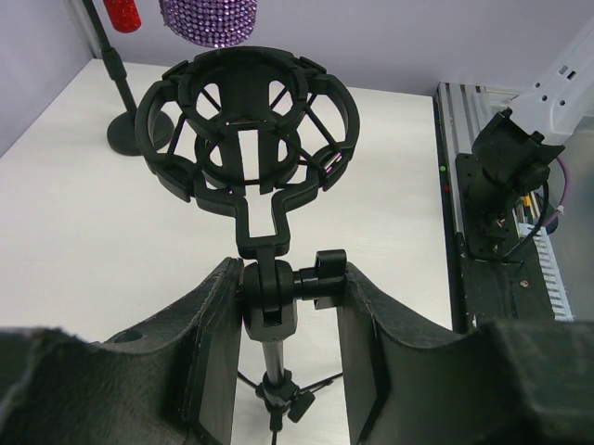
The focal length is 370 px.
Compute the depth of the surface at 332,378 in camera coordinates. In m, please. A rough figure will do. Format: JSON
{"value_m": 0.39}
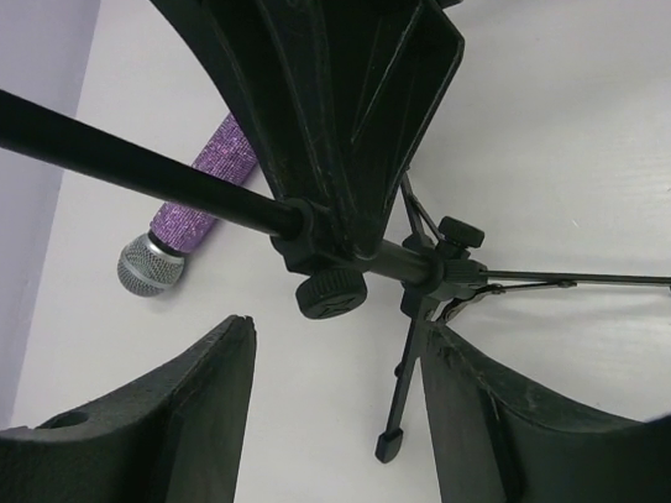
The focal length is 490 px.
Compute the depth of the surface at 0,336 in camera coordinates. In m, please. A rough figure will do. Format: JSON
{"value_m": 0.56}
